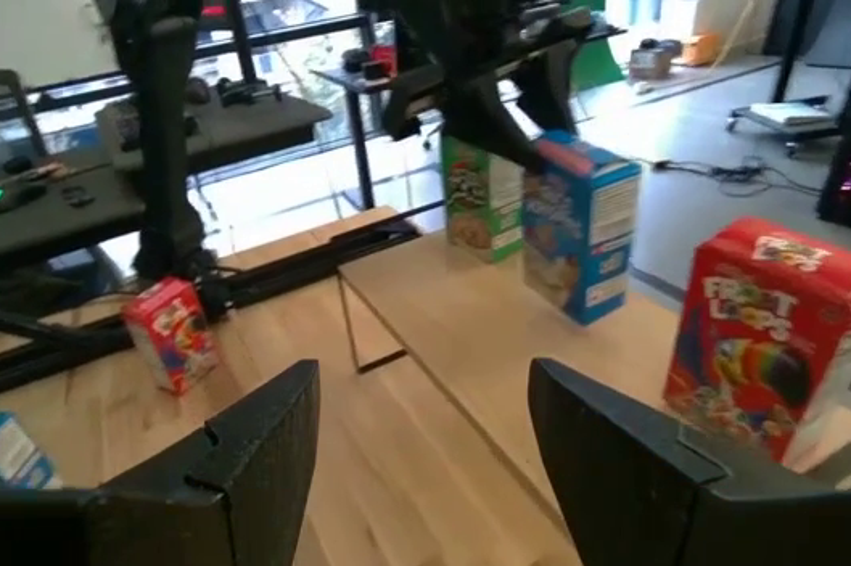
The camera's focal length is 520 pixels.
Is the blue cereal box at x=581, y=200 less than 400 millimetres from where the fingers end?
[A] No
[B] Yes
[B] Yes
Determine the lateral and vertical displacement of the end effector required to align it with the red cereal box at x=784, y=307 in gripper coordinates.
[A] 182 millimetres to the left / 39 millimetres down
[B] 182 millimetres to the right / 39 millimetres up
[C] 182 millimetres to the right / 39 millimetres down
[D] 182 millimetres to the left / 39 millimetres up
[C] 182 millimetres to the right / 39 millimetres down
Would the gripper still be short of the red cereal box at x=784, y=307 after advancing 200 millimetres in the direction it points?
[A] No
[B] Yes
[A] No
